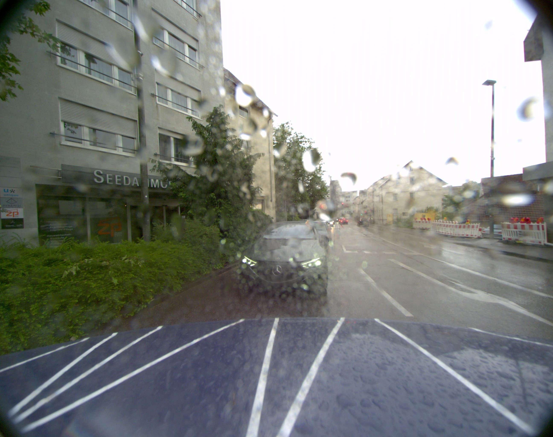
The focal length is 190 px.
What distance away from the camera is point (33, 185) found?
6092 millimetres

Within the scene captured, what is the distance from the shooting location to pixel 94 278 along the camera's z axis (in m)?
2.89

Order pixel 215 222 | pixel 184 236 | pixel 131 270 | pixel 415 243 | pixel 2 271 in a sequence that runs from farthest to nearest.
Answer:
1. pixel 415 243
2. pixel 215 222
3. pixel 184 236
4. pixel 131 270
5. pixel 2 271

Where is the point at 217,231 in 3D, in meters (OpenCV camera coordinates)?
(-2.00, 0.35, 6.46)

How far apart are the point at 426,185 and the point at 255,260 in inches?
1655

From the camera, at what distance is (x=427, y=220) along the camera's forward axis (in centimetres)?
2174

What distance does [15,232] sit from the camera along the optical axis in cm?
580

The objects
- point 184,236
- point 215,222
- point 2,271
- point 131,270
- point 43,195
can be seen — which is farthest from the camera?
point 43,195

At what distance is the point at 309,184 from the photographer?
92.2ft

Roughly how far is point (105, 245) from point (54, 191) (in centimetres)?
292

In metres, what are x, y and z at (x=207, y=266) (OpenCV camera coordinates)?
(-1.94, 1.26, 5.38)

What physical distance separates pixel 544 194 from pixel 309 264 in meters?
13.2

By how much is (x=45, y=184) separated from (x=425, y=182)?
148 ft

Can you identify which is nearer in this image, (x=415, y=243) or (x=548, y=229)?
(x=548, y=229)

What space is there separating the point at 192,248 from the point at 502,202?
37260 mm

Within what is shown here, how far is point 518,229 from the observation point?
31.7 feet

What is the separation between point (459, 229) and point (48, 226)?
971 inches

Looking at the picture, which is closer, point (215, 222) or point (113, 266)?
point (113, 266)

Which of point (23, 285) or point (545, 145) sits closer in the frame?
point (23, 285)

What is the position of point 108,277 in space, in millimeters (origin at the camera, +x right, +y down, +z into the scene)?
(-2662, 897, 3058)

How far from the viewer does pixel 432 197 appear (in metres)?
35.0

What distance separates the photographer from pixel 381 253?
30.7 ft

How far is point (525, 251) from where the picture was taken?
8.42 meters
